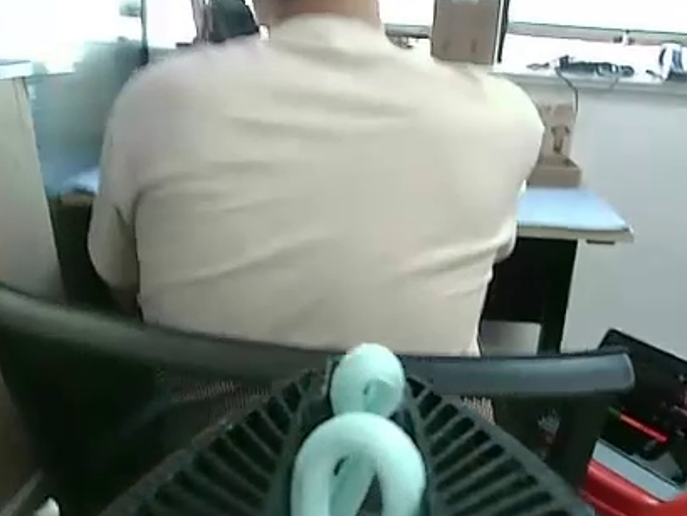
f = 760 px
Depth estimate for pixel (420, 345), please. Give it in mm. Answer in JSON.
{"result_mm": 716}

How far is pixel (420, 345) to pixel (407, 61)? Give it in mm. Answer in JSON.
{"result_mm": 263}

Pixel (435, 298) or pixel (553, 46), which one's closer? Answer in JSON.
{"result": "pixel (435, 298)"}

Which one is closer up, pixel (615, 46) or pixel (182, 232)? Answer in JSON.
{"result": "pixel (182, 232)"}

Please verify whether the lens is less than 400 mm from pixel (294, 29). Answer in JSON.
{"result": false}

For this image, determine the depth of pixel (407, 61). Give it in mm. Answer in JSON.
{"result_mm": 675}

